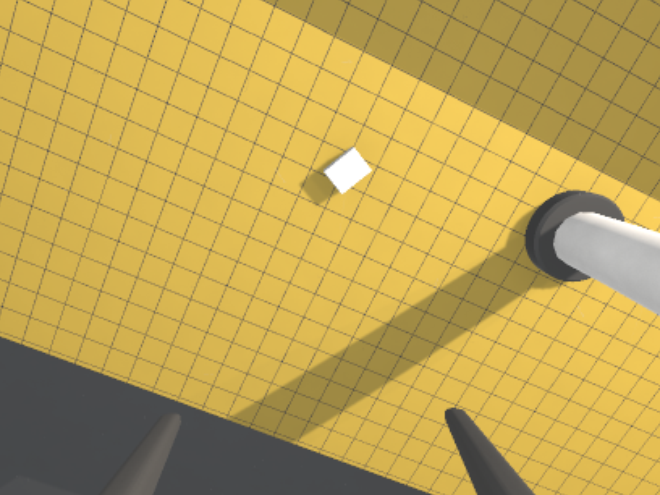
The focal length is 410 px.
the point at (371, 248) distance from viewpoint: 41.8 cm
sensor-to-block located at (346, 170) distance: 37.6 cm
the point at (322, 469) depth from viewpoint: 132.2 cm
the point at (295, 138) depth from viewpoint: 38.3 cm
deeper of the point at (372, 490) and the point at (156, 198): the point at (372, 490)
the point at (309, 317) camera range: 43.6 cm
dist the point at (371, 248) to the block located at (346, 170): 8.7 cm
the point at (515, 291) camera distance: 44.1 cm
